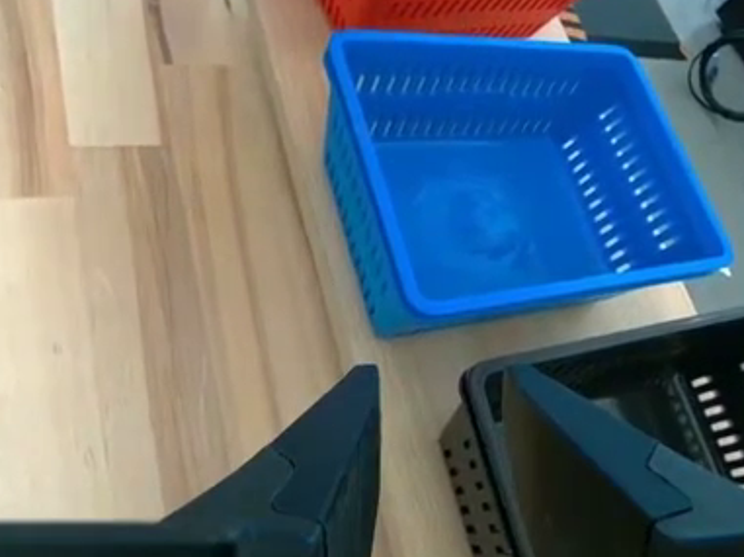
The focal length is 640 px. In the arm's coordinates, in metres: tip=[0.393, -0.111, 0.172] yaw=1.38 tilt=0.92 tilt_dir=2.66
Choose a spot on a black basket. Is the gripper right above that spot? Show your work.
Black basket: at (688, 434)
Where the gripper would land: (263, 523)
Error right in the picture ≈ 0.179 m
Error up in the picture ≈ 0.040 m
Picture right, in the arm's axes = (cos(yaw), sin(yaw)) = (cos(1.38), sin(1.38)) = (0.190, 0.982)
Picture up, in the arm's axes = (-sin(yaw), cos(yaw)) = (-0.982, 0.190)
Move = error right × picture right + error up × picture up = 0.179 × (0.190, 0.982) + 0.040 × (-0.982, 0.190) = (-0.005, 0.183) m
Goal = tip + move = (0.393, -0.111) + (-0.005, 0.183) = (0.388, 0.072) m
Distance to move = √((-0.005)² + 0.183²) = 0.183 m
Lined up (within 0.02 m)? 0.183 ≥ 0.02, so no
